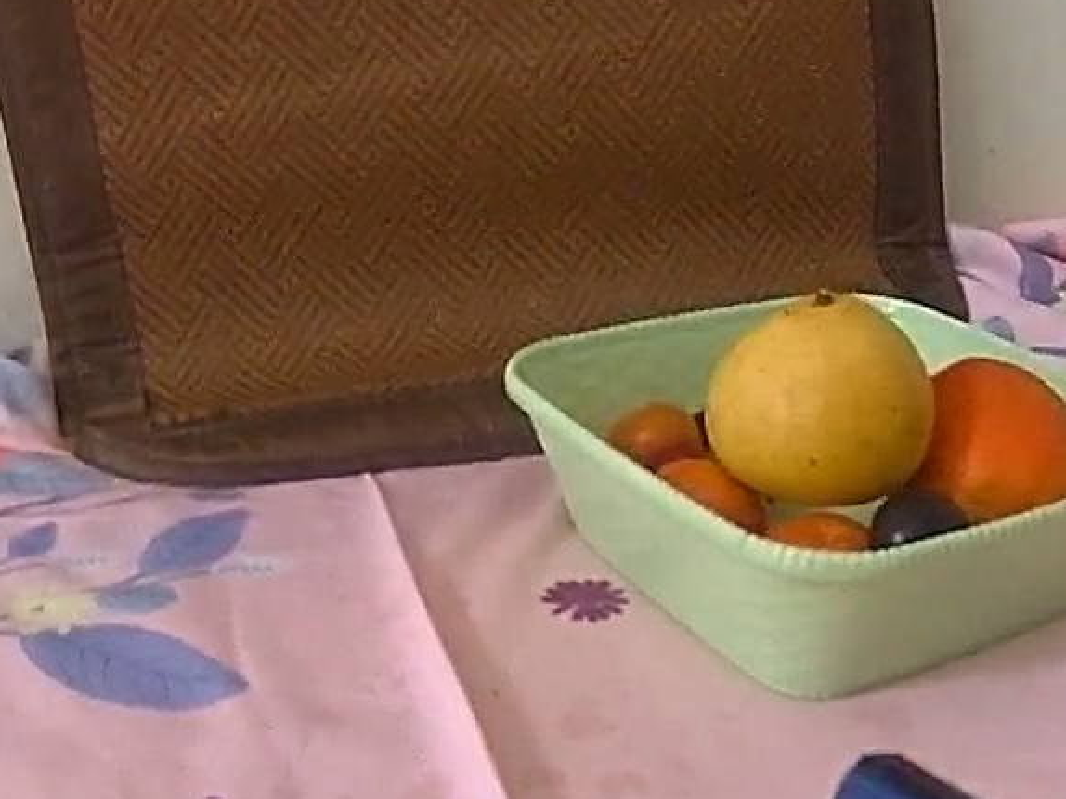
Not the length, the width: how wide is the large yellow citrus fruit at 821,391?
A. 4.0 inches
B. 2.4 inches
B. 2.4 inches
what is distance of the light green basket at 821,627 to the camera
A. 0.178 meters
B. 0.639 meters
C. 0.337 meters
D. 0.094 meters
C. 0.337 meters
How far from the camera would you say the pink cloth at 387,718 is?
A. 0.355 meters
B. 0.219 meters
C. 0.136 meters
A. 0.355 meters
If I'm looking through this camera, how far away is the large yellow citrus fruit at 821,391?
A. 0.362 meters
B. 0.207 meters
A. 0.362 meters
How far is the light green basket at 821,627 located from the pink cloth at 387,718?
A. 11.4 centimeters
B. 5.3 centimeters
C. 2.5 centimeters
A. 11.4 centimeters
